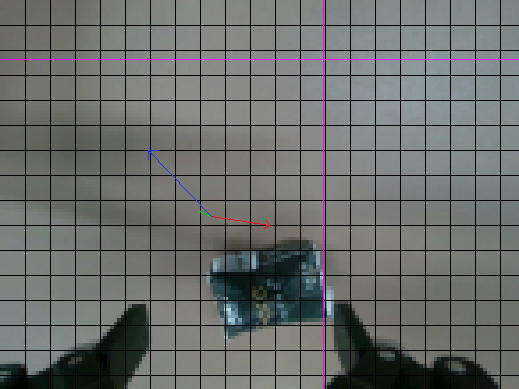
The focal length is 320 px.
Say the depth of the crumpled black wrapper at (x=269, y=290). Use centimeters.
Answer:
about 19.3 cm
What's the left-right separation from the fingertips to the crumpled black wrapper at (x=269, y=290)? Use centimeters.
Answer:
1.6 cm right
